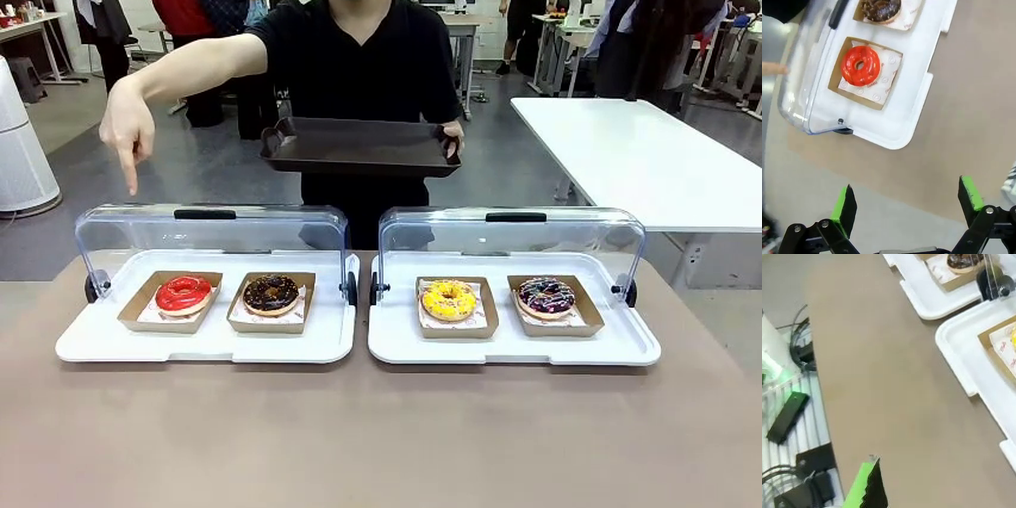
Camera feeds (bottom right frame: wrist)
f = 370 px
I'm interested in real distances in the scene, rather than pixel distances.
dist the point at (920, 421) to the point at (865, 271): 0.536 metres
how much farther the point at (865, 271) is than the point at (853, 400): 0.290 metres
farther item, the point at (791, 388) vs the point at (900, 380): the point at (791, 388)
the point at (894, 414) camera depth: 0.607 metres
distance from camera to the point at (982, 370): 0.576 metres
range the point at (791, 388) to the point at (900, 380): 0.449 metres
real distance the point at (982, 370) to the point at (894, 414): 0.162 metres
